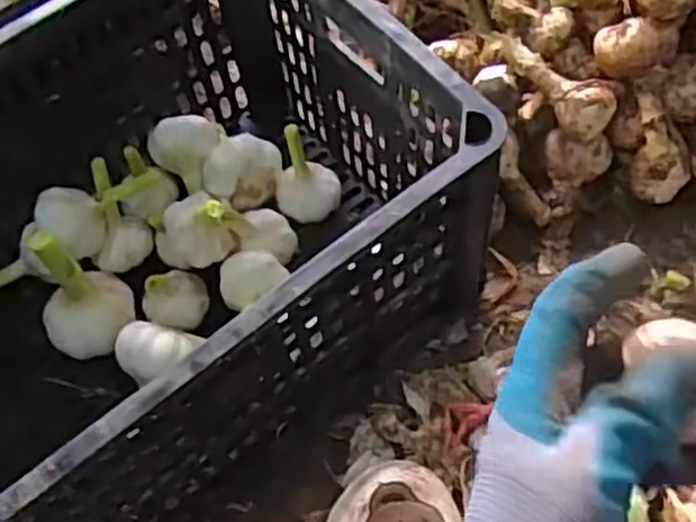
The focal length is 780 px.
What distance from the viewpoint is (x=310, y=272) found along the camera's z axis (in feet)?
1.423

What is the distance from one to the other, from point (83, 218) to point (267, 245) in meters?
0.146

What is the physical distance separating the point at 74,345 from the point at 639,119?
1.649ft

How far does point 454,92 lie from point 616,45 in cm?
23.0

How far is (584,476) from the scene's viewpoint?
26.0 cm

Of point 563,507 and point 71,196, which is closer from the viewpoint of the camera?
point 563,507

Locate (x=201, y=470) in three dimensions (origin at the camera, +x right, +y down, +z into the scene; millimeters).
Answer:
(-105, 150, 560)

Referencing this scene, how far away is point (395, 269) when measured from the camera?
0.536m

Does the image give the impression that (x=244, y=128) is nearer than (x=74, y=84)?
No

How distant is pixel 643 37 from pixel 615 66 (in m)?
0.031

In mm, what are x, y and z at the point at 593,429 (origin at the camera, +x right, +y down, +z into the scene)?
(84, 57, 268)

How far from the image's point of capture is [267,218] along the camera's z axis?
2.128 ft

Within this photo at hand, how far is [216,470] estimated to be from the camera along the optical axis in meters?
0.575

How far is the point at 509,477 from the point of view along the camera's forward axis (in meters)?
0.277

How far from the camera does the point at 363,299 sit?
20.91 inches

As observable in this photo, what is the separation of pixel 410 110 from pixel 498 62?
0.703 ft

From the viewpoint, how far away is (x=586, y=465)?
0.858 feet

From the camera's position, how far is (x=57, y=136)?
59.9cm

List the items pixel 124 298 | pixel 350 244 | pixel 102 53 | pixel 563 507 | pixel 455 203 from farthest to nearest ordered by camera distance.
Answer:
pixel 124 298 → pixel 102 53 → pixel 455 203 → pixel 350 244 → pixel 563 507

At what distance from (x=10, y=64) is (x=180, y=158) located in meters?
0.180

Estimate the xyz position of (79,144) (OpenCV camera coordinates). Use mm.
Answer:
(-213, -92, 618)

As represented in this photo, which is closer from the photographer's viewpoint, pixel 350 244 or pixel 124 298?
pixel 350 244

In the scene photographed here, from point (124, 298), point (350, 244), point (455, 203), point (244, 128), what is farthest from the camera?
point (244, 128)
